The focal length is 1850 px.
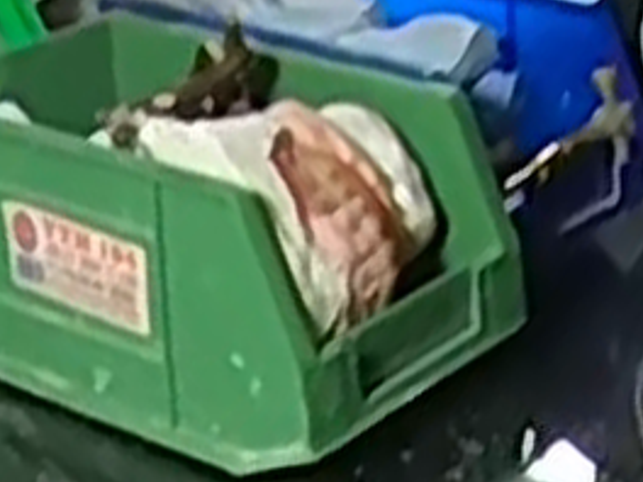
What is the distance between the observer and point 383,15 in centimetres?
67.0

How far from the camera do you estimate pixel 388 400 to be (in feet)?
1.71

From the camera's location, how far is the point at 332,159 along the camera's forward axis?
52.7cm

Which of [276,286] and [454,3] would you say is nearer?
[276,286]

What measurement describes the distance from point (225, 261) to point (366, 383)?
5.4cm

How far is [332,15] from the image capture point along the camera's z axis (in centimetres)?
65.9

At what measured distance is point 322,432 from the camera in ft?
1.62

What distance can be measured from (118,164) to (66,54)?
13.4 centimetres

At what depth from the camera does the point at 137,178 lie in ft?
1.68

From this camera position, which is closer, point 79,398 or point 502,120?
point 79,398

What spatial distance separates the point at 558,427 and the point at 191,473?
0.348 feet

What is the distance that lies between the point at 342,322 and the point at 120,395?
0.08 m

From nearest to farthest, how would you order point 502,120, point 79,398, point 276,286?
1. point 276,286
2. point 79,398
3. point 502,120

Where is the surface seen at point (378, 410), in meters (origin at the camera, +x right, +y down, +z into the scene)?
(0.016, 0.047, 0.517)

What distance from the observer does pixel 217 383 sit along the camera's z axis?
0.52m

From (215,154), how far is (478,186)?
0.09m

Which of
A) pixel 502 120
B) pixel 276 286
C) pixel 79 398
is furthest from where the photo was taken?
pixel 502 120

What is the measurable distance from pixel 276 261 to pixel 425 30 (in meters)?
0.17

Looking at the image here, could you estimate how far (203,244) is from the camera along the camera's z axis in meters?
0.50

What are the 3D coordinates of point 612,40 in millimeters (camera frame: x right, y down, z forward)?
(99, -69, 626)

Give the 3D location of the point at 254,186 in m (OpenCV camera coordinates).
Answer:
(-0.018, -0.015, 0.494)

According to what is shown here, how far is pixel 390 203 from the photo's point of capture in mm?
534
